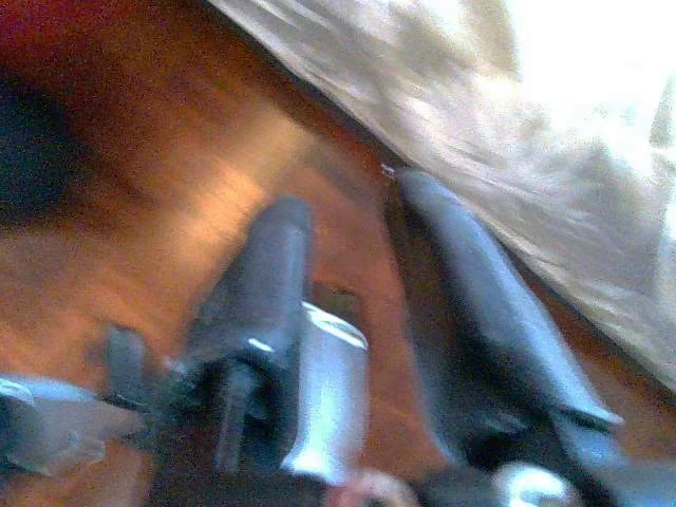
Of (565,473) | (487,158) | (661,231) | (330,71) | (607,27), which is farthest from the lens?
(330,71)

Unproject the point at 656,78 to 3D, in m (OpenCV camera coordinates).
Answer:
(0.201, -0.108, 0.259)

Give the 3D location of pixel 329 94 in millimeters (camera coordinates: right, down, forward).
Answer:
(-6, -165, 442)

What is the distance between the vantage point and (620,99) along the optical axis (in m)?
0.265

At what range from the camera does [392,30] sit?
0.299 meters

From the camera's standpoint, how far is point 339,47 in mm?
358

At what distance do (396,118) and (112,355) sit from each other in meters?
0.550

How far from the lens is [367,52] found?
339 millimetres

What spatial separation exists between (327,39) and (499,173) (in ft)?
0.615

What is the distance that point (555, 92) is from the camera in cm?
27.3

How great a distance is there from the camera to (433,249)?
0.224 feet

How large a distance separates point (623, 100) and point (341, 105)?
0.259 meters

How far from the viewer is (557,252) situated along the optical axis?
1.361ft

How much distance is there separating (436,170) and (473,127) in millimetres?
95

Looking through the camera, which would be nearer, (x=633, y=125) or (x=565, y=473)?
(x=565, y=473)

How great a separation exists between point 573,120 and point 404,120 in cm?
14.7

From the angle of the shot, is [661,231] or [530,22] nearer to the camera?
[530,22]

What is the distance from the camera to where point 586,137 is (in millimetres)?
282

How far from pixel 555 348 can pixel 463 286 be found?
0.017 metres

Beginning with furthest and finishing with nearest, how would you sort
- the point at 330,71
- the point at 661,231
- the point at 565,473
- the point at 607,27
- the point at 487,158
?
the point at 330,71, the point at 487,158, the point at 661,231, the point at 607,27, the point at 565,473

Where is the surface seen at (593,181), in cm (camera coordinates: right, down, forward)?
(18.8, -5.1, 30.3)

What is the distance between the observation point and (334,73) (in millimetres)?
402

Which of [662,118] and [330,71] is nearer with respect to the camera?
[662,118]
